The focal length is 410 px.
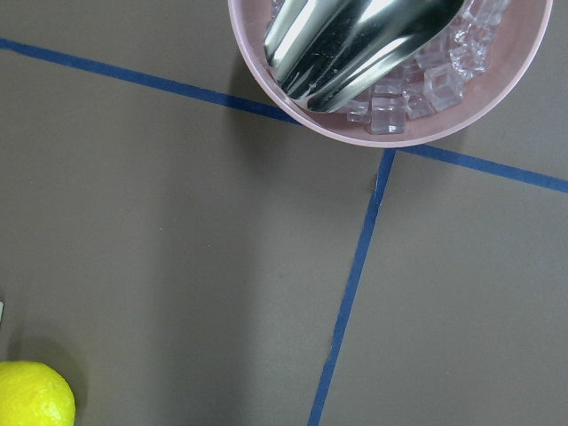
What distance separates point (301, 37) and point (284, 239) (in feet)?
0.55

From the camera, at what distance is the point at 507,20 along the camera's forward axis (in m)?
0.28

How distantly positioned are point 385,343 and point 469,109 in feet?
0.70

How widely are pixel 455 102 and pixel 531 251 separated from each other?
15.9 cm

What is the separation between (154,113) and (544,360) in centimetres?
41.1

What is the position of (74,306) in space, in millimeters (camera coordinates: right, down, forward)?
(-196, 88, 380)

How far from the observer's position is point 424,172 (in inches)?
13.96

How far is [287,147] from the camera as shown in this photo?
358 mm

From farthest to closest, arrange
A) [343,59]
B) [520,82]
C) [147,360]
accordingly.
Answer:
1. [147,360]
2. [520,82]
3. [343,59]

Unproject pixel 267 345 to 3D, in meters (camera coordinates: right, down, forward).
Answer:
(-0.016, 0.123, 0.375)

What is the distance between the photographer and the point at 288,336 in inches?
14.71

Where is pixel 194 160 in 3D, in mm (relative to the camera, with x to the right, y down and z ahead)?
(-80, -46, 363)

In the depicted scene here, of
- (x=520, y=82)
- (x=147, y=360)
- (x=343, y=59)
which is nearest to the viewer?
(x=343, y=59)

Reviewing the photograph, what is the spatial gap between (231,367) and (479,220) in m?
0.26

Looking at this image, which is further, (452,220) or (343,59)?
(452,220)

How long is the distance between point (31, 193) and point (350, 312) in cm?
30.8

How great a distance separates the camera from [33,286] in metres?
0.38

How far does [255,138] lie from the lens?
359mm

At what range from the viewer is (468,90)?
29.3cm

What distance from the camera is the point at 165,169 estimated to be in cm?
36.5

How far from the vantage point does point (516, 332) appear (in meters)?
0.36

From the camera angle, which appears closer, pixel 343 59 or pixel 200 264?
pixel 343 59

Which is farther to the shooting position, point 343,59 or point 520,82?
point 520,82
